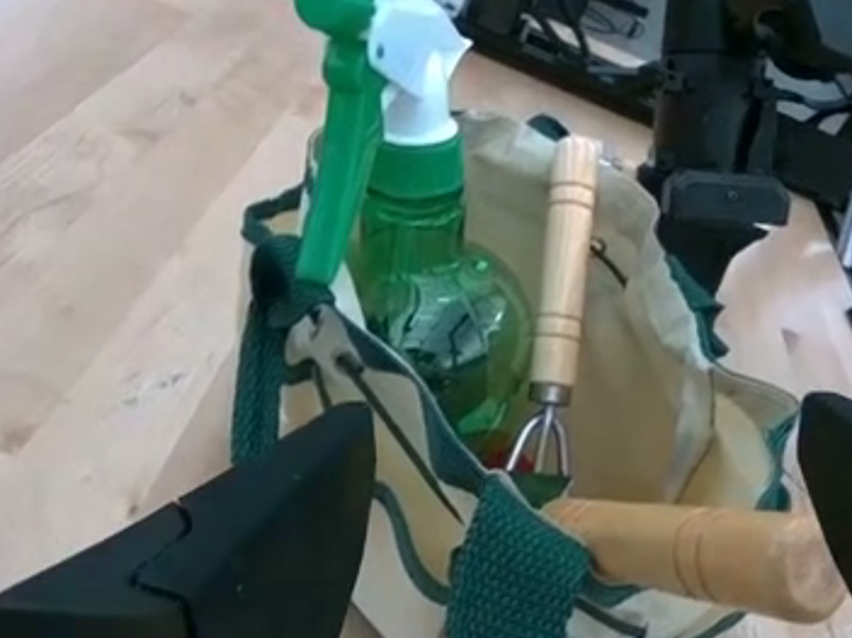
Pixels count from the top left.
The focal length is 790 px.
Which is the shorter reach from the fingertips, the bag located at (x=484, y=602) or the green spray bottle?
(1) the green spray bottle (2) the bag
2
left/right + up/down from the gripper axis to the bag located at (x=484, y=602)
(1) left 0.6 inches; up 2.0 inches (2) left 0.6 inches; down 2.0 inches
2
